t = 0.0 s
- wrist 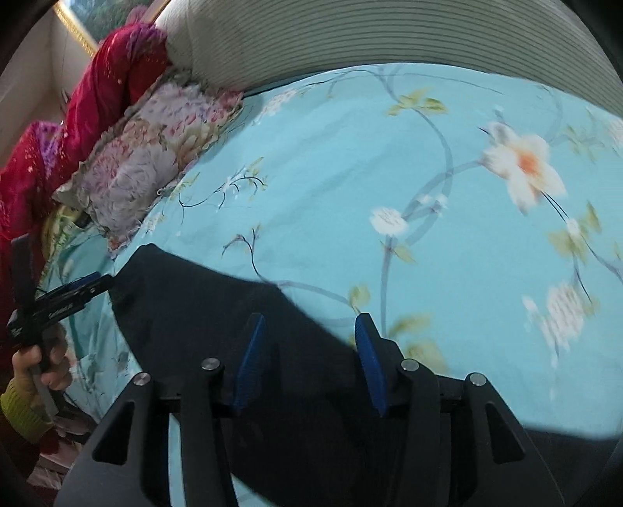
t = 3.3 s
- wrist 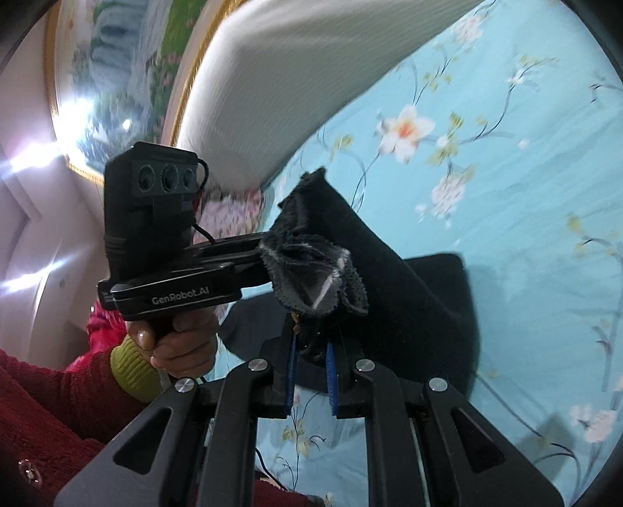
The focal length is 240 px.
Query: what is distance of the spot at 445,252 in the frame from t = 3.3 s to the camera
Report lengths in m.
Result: roughly 0.204 m
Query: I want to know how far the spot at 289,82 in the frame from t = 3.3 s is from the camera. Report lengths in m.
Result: roughly 0.416 m
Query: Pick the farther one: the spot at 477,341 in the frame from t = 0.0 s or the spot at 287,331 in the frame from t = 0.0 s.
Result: the spot at 287,331 in the frame from t = 0.0 s
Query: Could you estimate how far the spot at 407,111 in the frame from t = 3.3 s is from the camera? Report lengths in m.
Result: roughly 0.306 m
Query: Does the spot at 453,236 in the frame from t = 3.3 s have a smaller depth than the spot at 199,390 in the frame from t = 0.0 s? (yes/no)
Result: no
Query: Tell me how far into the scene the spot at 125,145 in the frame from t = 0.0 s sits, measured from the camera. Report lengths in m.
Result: roughly 0.344 m
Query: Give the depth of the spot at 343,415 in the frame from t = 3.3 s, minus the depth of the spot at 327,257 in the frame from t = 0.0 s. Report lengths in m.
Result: -0.131 m
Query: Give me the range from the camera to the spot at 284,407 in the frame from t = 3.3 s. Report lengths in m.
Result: roughly 0.067 m
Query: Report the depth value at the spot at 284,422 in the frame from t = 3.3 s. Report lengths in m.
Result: roughly 0.280 m
